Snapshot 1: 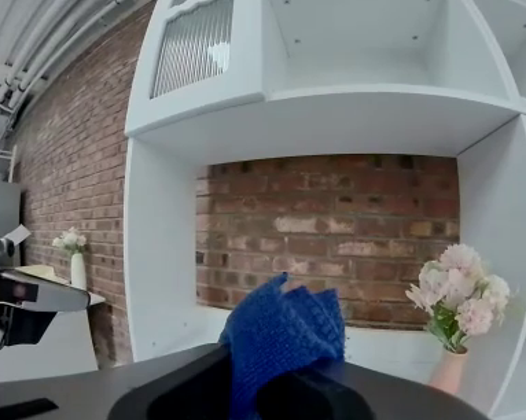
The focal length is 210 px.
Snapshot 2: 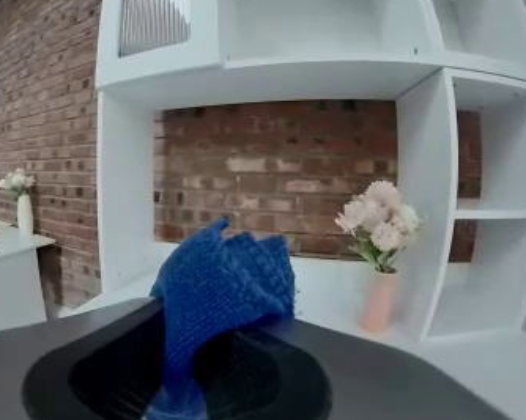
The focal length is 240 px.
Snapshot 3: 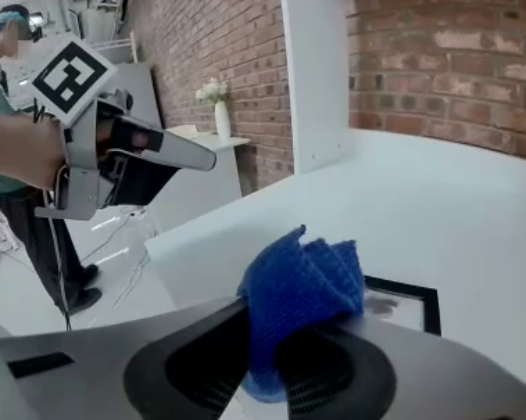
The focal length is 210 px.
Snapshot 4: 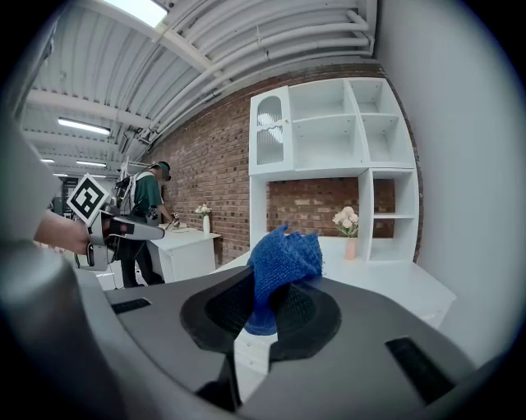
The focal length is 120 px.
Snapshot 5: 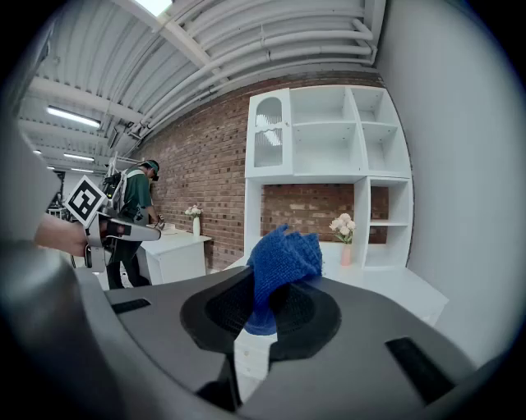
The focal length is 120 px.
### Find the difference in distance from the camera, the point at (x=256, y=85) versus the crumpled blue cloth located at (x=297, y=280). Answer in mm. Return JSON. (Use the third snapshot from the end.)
{"value_mm": 806}

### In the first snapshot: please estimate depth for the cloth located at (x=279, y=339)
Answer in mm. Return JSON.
{"value_mm": 68}

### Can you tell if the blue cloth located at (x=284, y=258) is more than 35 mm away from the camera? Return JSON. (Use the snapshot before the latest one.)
{"value": true}

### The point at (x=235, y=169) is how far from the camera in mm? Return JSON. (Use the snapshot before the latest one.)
{"value_mm": 1257}

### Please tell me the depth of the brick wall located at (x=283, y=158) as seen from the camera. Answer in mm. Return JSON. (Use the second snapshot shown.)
{"value_mm": 717}

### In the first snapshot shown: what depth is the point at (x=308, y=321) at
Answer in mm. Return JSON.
{"value_mm": 78}

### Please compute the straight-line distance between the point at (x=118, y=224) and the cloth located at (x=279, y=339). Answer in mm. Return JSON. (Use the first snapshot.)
{"value_mm": 977}

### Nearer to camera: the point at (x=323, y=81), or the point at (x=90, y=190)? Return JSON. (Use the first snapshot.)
{"value": "point at (x=323, y=81)"}

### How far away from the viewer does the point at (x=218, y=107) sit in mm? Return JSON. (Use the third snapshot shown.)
{"value_mm": 1052}

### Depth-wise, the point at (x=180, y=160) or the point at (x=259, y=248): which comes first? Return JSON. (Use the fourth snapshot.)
{"value": "point at (x=259, y=248)"}

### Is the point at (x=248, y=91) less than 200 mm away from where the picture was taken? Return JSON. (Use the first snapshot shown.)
{"value": false}

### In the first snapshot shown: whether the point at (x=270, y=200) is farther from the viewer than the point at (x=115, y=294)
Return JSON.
{"value": false}

